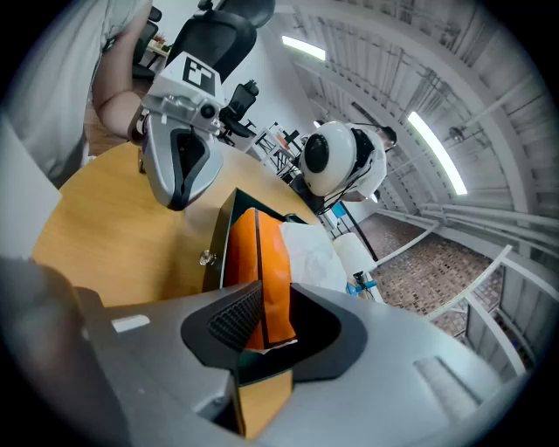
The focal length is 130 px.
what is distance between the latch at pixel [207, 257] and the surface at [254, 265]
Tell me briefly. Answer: 6.3 cm
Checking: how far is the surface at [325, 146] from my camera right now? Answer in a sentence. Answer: Its depth is about 43.1 cm.
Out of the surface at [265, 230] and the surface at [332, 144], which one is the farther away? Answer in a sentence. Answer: I'd go with the surface at [332, 144].
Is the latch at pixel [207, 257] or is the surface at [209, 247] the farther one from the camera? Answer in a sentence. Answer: The farther one is the surface at [209, 247].
